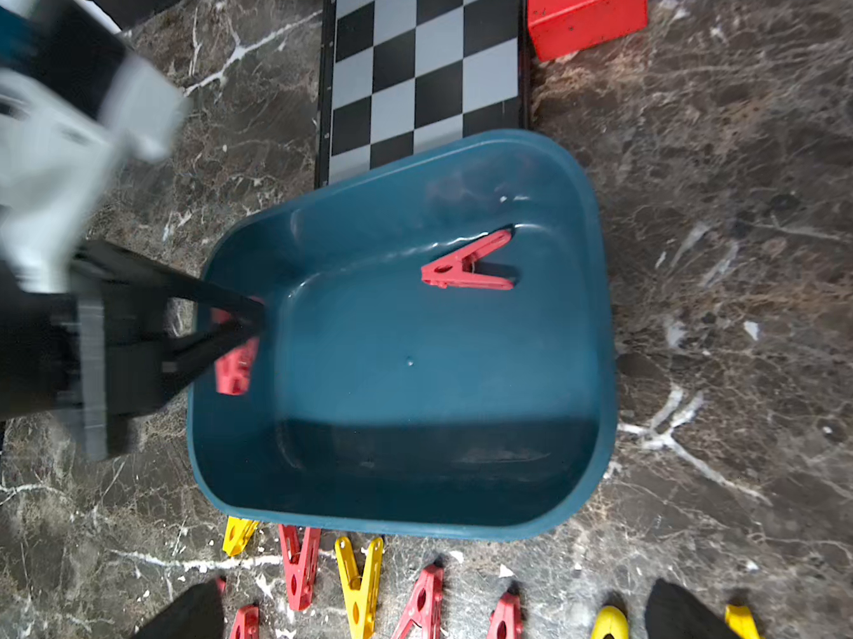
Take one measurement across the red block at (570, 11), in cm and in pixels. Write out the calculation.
True size ~ 6.0 cm
Endpoints: (528, 13), (647, 10)
Size in pixels = sqrt((647 - 528)**2 + (13 - 10)**2) = 119 px
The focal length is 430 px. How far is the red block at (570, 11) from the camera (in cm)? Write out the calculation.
Distance = focal length * true size / size in pixels = 430 * 6.0 / 119 = 21.7 cm
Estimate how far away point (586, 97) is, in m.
0.242
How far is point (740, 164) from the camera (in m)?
0.205
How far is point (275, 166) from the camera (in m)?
0.355
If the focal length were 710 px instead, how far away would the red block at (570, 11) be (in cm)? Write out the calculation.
Distance = focal length * true size / size in pixels = 710 * 6.0 / 119 = 35.8 cm
